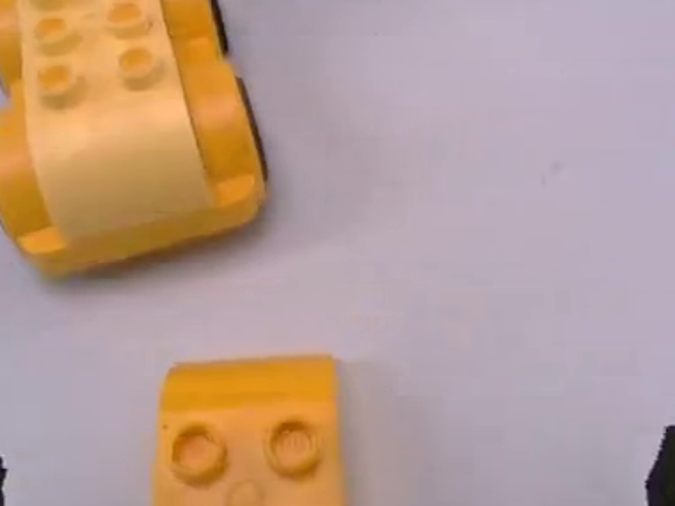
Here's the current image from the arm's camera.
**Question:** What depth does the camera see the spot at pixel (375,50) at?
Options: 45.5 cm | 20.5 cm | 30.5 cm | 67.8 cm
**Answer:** 20.5 cm

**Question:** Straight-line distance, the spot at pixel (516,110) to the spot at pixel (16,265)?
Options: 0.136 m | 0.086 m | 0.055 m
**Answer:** 0.136 m

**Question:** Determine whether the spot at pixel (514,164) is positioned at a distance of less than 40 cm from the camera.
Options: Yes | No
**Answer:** Yes

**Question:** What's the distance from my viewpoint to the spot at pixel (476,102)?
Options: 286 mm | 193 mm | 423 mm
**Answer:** 193 mm

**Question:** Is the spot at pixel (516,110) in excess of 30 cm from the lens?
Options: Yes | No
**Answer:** No

